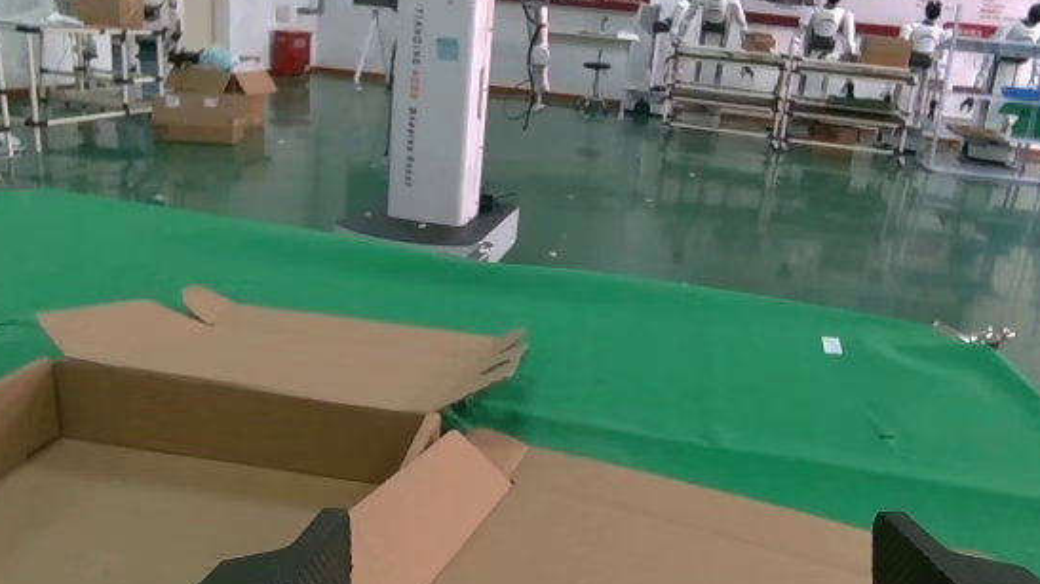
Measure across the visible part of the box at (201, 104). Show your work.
Real size ≈ 69.0 cm
Endpoints: (155, 102), (267, 109)
Size in the image = √((267 − 155)² + (109 − 102)²) = 112 px
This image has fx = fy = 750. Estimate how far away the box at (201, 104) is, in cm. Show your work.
Depth = focal length × real size ÷ size in the image = 750 × 69.0 ÷ 112 = 462.1 cm
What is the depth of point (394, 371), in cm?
54.3
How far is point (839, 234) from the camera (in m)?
3.88
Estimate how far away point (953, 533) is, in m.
0.45
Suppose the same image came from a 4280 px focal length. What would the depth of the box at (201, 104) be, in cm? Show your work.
Depth = focal length × real size ÷ size in the image = 4280 × 69.0 ÷ 112 = 2636.8 cm
